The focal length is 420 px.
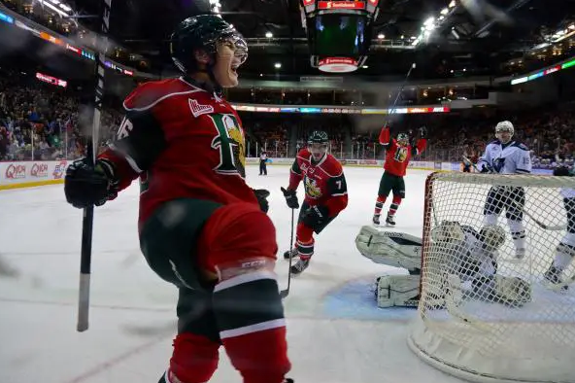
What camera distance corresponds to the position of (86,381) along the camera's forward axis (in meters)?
1.63

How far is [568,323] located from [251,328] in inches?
73.0

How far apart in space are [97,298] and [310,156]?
2.11m

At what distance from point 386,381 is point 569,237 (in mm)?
2015

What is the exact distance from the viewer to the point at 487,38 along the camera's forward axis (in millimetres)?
21369

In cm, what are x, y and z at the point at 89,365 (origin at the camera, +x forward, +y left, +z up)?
(176, 83, -74)

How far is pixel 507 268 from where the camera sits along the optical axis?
244cm

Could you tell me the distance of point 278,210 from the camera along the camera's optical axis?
6.84 metres

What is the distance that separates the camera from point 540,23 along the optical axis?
18.7 metres

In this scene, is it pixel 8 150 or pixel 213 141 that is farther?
pixel 8 150

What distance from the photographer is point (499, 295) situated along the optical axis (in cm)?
225

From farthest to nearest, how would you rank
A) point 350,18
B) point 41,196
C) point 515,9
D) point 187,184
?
point 515,9 > point 350,18 > point 41,196 > point 187,184

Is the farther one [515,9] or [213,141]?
[515,9]

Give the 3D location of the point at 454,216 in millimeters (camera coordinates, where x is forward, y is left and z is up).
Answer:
(2158, -859, -128)

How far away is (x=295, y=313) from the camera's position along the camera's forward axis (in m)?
2.51

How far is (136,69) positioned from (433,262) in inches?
943

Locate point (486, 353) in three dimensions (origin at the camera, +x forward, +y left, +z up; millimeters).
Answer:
(1886, -893, -727)

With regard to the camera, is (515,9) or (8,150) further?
(515,9)

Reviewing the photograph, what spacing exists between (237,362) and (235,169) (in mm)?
479

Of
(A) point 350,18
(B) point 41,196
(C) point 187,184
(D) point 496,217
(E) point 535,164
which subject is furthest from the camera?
(E) point 535,164

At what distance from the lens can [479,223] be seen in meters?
2.49

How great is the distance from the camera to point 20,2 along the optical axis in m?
13.2

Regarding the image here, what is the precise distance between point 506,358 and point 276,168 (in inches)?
670
